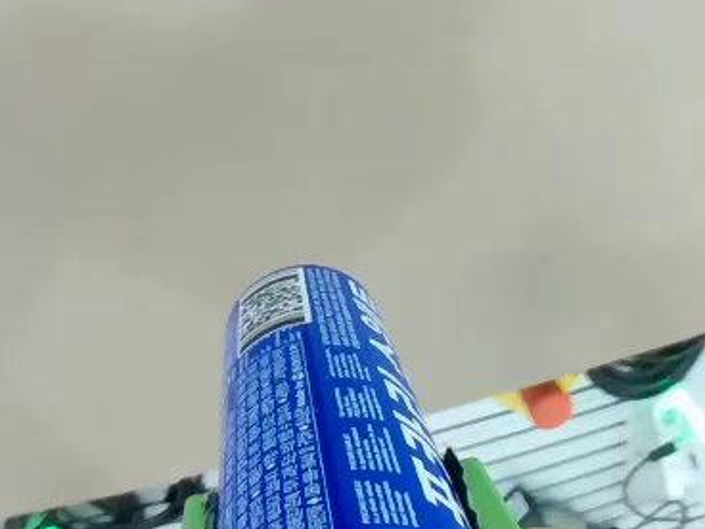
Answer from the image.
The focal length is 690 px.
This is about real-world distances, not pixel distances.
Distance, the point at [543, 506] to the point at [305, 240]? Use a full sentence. distance from the point at [543, 506] to the point at [305, 240] is roughly 0.472 metres
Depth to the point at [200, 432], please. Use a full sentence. The point at [200, 432] lies at roughly 0.449 metres from the camera.
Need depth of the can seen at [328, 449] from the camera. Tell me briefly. The can seen at [328, 449] sits 0.125 metres from the camera.
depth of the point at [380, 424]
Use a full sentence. The point at [380, 424] has a depth from the camera of 0.134 metres.
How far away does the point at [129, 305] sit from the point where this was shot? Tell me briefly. The point at [129, 305] is at a depth of 0.400 metres.
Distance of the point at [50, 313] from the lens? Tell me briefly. The depth of the point at [50, 313] is 0.394 metres.
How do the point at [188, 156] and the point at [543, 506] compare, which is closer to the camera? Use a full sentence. Between the point at [188, 156] and the point at [543, 506], the one more in the foreground is the point at [188, 156].
